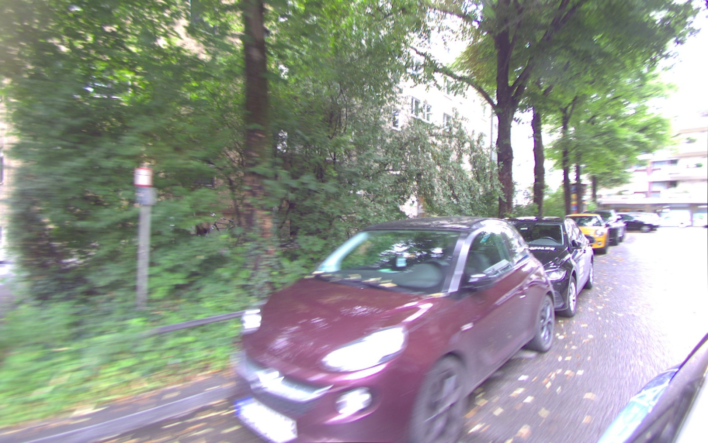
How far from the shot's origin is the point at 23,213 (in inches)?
171

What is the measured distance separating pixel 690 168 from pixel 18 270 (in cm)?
5836

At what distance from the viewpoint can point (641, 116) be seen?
100 feet

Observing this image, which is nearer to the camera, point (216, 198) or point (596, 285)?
point (216, 198)

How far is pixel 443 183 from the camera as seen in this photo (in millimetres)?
8603

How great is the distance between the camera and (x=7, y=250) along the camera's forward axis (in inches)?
159

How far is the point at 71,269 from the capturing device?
574cm

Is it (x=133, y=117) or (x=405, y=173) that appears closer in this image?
(x=133, y=117)

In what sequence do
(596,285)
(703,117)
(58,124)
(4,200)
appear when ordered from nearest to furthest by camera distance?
(4,200) < (58,124) < (596,285) < (703,117)

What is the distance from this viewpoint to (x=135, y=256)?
4973 millimetres

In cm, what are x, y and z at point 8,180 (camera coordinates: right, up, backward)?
(-375, 39, -402)

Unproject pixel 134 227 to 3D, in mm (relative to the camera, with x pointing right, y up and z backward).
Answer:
(-2955, -140, -5044)

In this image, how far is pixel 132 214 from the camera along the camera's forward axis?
447cm

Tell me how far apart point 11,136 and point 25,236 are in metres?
1.29

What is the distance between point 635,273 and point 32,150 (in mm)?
11689

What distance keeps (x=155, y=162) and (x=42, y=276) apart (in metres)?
1.93

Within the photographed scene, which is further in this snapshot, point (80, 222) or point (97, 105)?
point (97, 105)

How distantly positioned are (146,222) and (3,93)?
3.38 meters

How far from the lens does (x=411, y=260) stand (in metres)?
4.48

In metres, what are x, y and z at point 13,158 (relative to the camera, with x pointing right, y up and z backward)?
(-3.84, 0.65, -4.19)

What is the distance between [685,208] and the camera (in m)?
44.4

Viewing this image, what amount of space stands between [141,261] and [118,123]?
2159 mm

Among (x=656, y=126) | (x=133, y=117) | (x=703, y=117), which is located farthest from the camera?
(x=703, y=117)
